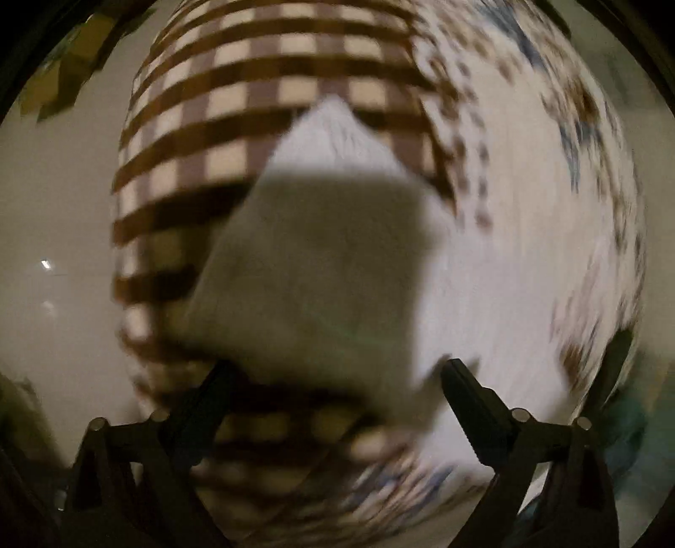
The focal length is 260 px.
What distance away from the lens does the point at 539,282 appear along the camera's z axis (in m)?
0.126

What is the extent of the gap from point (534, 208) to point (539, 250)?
0.026 meters

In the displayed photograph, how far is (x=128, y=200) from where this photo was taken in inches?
2.93

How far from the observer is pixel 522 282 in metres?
0.123

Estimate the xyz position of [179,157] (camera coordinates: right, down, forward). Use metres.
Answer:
(-0.060, -0.050, 0.076)

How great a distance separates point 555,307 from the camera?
0.438 ft

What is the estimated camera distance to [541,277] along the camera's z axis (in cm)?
12.6

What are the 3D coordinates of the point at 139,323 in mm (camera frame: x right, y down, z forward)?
(-81, 15, 83)

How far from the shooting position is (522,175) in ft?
0.376

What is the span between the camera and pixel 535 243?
0.123 meters

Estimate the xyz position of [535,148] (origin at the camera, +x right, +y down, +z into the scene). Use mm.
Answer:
(132, -93, 115)

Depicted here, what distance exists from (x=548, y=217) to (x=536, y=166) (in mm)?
35

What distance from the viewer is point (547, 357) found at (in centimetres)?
14.3

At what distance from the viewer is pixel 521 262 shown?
0.399 feet
